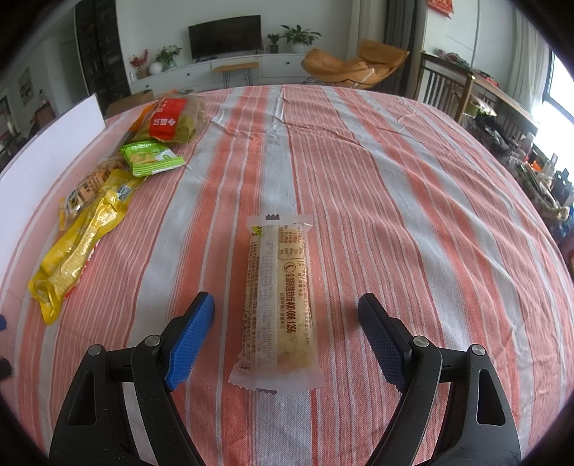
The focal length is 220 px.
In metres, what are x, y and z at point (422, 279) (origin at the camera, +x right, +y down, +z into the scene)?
(0.092, 0.028, 0.126)

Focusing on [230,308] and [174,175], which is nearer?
[230,308]

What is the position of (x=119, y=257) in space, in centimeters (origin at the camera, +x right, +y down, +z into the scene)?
(-12.8, 1.5, 13.7)

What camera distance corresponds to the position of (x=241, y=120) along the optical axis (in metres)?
0.269

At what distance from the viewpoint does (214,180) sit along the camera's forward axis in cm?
18.7

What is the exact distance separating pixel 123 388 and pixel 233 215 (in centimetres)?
14.3

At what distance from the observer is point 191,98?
0.222 m

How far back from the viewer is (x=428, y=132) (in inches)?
10.95

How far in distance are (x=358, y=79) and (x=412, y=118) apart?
1.324 metres

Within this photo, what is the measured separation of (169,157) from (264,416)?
229 mm

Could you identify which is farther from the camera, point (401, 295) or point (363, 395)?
point (401, 295)

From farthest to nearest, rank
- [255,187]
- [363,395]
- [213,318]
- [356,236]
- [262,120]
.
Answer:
1. [262,120]
2. [255,187]
3. [356,236]
4. [213,318]
5. [363,395]

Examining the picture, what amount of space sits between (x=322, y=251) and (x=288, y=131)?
6.77 inches

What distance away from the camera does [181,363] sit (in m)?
0.066

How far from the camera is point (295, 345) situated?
93 mm

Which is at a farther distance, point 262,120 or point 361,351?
point 262,120

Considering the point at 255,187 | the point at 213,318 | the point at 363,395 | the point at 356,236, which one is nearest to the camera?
the point at 363,395

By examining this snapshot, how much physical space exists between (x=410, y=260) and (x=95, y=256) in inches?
9.77

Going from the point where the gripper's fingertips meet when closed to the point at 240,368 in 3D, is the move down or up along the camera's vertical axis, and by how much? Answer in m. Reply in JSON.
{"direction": "down", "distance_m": 0.025}

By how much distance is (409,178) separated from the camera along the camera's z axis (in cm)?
19.0

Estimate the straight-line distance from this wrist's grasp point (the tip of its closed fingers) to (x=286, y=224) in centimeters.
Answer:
4.5

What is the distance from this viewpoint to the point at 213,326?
111mm

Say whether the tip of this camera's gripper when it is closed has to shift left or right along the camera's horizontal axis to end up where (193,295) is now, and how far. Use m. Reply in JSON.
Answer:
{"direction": "left", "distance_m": 0.056}

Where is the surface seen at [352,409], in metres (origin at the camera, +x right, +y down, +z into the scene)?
(0.034, 0.086, 0.082)

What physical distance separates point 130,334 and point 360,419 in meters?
0.139

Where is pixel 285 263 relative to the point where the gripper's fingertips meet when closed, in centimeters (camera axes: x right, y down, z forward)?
(-0.1, -2.3, -1.1)

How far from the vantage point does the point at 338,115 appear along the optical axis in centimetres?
28.2
